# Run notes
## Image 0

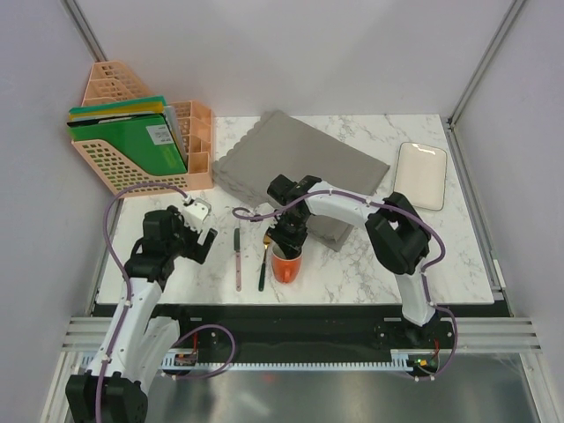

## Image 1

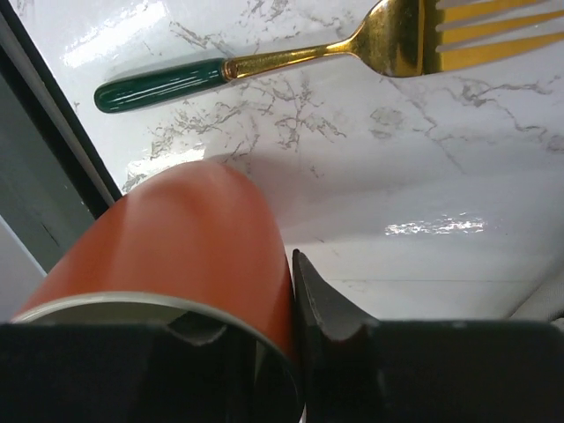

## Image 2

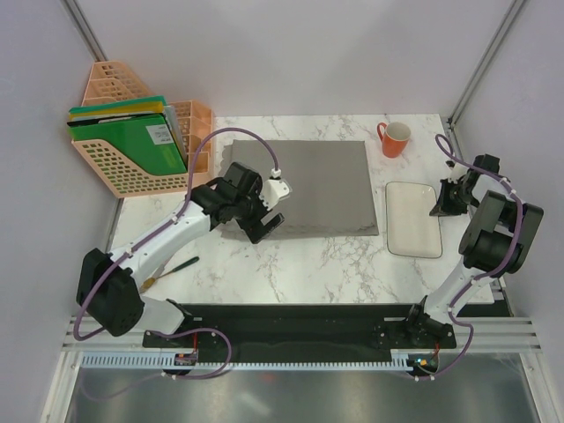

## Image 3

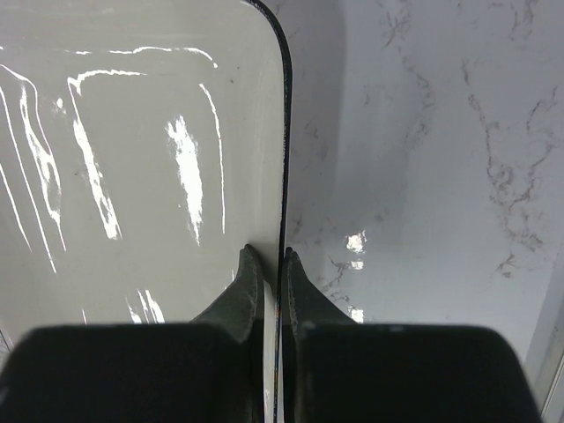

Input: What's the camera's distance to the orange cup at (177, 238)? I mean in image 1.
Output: ~3.6 inches.
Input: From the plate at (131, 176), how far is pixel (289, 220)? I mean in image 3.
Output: ~2.9 inches.
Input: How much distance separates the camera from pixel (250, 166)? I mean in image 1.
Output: ~6.6 inches.
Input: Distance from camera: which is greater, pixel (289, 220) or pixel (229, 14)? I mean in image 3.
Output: Pixel (289, 220).
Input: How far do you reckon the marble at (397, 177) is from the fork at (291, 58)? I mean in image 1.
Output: ~2.5 inches.
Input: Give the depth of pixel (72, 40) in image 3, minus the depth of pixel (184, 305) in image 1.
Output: 2.3 inches.
